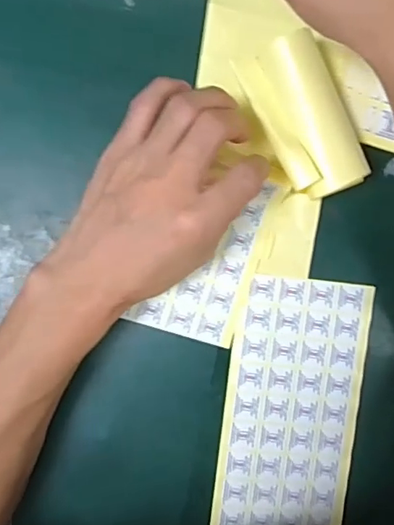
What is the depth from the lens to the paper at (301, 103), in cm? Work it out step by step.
Edges: (268, 39), (337, 192)
True size across the view ~ 10.7 cm
Size in pixels = sqrt((337 - 268)**2 + (192 - 39)**2) = 168 px
Focal length ~ 530 px
Depth = focal length * true size / size in pixels = 530 * 10.7 / 168 = 33.8 cm
